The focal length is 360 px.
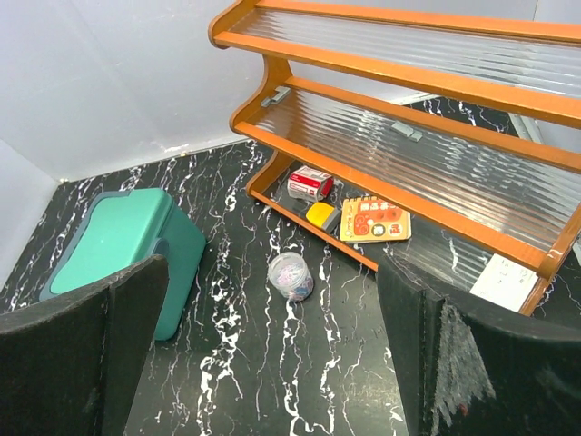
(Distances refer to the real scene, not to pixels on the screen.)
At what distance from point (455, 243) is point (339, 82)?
40.8 cm

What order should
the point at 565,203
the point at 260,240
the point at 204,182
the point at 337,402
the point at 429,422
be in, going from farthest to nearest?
the point at 204,182 > the point at 260,240 > the point at 337,402 > the point at 565,203 > the point at 429,422

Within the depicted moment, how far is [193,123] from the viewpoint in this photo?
2.758 ft

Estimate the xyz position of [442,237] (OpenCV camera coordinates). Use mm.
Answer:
(226, 24, 532)

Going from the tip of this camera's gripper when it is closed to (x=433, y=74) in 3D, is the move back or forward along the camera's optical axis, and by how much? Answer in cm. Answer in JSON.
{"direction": "forward", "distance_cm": 16.3}

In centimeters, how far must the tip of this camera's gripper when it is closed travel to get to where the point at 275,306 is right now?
42.9

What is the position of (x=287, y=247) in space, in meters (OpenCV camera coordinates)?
(-0.007, 0.045, 0.619)

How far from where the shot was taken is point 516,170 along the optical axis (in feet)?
1.297

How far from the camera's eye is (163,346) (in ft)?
1.921

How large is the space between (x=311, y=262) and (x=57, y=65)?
26.45 inches

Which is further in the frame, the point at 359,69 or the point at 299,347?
the point at 299,347

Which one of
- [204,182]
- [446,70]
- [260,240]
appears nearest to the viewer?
[446,70]

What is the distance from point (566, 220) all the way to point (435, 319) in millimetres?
359

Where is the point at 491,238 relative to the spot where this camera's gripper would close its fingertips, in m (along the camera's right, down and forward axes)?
(0.206, 0.000, 0.202)

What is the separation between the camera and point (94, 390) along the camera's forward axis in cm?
9.1

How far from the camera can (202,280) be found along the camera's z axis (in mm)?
638

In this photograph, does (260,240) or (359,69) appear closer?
(359,69)

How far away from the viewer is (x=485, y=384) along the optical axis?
6.9 centimetres

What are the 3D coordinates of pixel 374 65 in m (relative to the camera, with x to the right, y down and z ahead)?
(0.080, -0.150, 0.343)

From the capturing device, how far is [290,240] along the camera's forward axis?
2.053ft

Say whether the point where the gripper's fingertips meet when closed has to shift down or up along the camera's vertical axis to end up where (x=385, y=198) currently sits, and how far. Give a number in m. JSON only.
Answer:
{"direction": "up", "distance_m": 0.044}

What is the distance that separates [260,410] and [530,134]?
0.600 m

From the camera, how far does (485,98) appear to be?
279 millimetres

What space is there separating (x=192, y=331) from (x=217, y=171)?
0.361 m

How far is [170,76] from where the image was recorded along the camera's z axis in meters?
0.748

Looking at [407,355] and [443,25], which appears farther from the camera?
[443,25]

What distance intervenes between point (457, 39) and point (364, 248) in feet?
1.034
